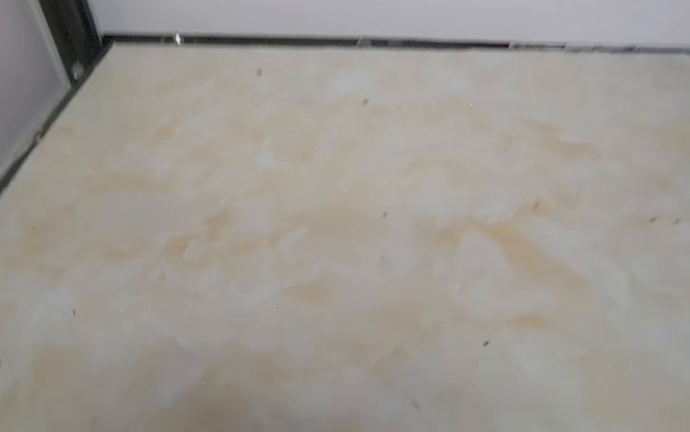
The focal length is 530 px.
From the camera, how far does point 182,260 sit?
0.29 m

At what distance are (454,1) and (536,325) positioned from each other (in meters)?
0.28

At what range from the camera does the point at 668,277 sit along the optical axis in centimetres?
28.6

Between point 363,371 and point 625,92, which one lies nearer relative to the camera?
point 363,371

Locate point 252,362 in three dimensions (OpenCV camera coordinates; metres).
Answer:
(-0.044, 0.063, 0.247)

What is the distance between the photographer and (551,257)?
294 mm

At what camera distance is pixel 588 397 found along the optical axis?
0.24m

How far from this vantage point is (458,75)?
0.41 meters

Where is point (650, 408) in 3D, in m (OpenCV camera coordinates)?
(0.124, 0.074, 0.239)

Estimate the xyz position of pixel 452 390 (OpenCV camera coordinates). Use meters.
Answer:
(0.045, 0.070, 0.241)

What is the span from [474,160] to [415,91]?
81 millimetres

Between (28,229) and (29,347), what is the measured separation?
0.08 m

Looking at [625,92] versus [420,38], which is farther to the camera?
[420,38]

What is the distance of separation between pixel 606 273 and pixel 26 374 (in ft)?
0.94

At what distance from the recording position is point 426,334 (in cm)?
26.0

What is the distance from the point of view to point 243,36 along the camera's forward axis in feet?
1.55

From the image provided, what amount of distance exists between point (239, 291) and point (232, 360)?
0.04 m

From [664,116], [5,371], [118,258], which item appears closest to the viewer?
[5,371]

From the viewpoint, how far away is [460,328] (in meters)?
0.26

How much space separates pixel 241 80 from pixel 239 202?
0.13 metres

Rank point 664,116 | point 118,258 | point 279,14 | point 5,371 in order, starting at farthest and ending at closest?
point 279,14 > point 664,116 > point 118,258 > point 5,371

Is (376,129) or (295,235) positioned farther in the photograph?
(376,129)

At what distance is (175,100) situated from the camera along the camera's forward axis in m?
0.39
